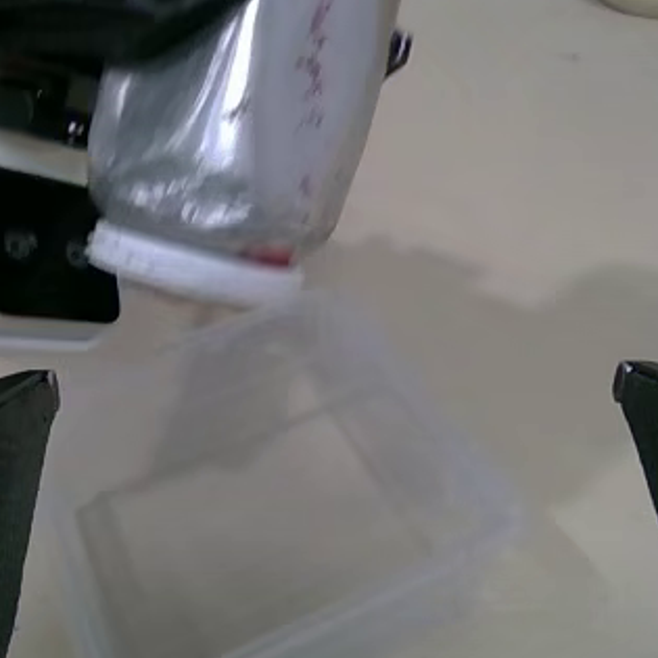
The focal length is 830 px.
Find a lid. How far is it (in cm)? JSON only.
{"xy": [178, 270], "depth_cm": 15.5}
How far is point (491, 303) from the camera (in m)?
0.313
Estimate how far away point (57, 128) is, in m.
0.217
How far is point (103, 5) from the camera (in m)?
0.149
